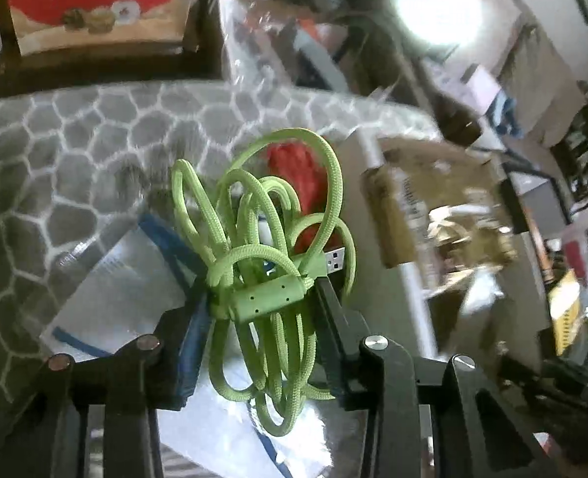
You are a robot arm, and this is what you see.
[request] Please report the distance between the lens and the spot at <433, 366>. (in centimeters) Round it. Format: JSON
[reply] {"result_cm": 8}
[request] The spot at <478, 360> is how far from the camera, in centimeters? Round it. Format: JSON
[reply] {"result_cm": 20}
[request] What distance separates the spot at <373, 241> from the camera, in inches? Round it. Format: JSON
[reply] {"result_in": 6}
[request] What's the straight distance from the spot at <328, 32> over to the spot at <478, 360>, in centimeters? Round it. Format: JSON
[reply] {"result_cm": 69}
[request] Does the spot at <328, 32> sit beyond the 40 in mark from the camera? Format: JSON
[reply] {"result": false}
